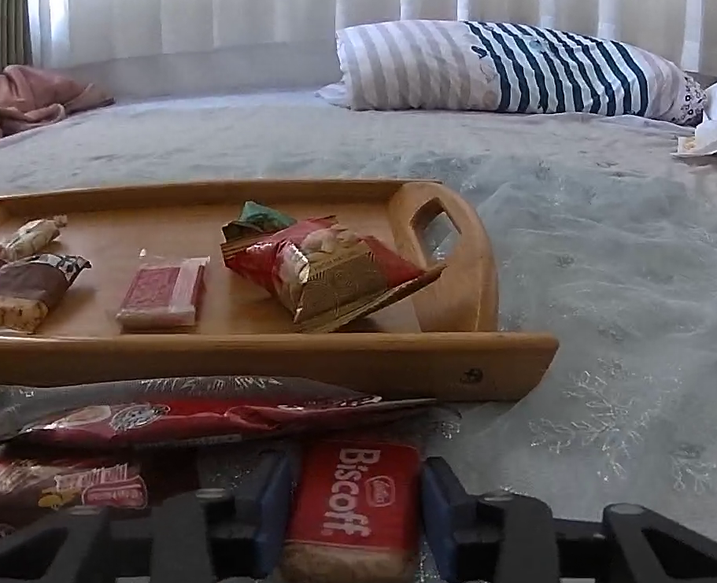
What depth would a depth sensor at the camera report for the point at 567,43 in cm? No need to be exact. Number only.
132
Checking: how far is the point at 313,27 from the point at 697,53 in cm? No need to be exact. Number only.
119
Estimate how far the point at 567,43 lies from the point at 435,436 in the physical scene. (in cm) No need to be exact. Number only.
141
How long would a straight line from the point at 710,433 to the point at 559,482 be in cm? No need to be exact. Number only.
7
